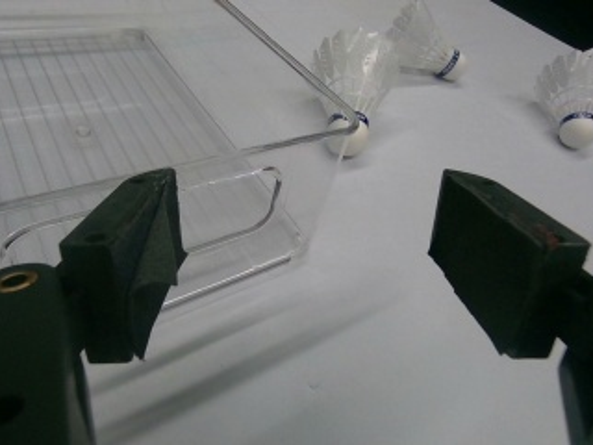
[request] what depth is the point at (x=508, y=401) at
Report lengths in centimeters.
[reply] Roughly 17.1 cm from the viewpoint.
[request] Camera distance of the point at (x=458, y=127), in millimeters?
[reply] Close to 327 mm.
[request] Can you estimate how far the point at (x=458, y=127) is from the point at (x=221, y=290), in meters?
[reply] Somewhere around 0.247 m.
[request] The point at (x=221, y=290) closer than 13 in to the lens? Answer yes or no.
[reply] Yes.
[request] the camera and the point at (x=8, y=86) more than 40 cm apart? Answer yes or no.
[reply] No.
